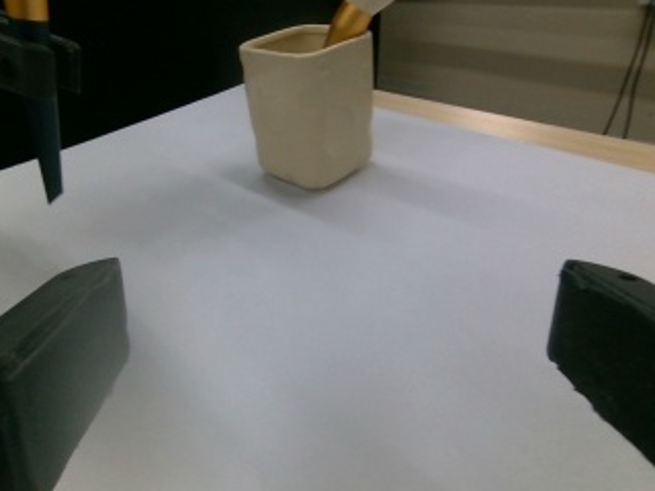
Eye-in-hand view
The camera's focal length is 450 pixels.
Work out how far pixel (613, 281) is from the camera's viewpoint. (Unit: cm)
7.9
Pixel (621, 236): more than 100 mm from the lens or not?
Yes
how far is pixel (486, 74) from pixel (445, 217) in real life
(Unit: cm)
132.4
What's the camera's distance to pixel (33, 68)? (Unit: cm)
19.0
